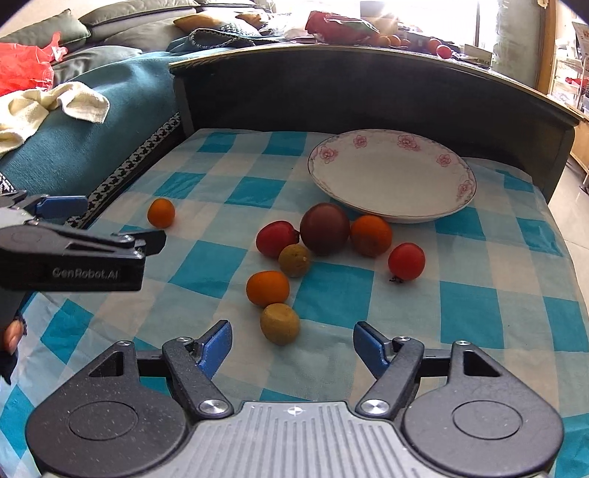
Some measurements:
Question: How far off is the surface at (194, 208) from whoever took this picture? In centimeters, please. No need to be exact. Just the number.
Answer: 29

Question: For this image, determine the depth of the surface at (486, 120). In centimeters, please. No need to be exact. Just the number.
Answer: 28

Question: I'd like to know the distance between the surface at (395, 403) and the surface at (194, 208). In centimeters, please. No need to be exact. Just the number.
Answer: 29

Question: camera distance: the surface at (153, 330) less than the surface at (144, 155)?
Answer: Yes.

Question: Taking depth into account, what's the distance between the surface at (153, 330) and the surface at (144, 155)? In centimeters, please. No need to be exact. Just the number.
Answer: 31

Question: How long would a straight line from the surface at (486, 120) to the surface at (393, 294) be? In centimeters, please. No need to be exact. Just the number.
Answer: 29

